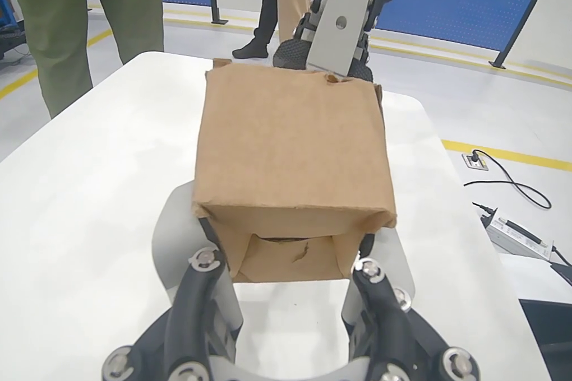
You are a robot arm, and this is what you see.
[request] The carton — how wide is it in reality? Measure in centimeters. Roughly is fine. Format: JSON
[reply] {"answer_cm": 7}
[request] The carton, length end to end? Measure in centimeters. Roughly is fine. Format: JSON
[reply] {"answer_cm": 11}
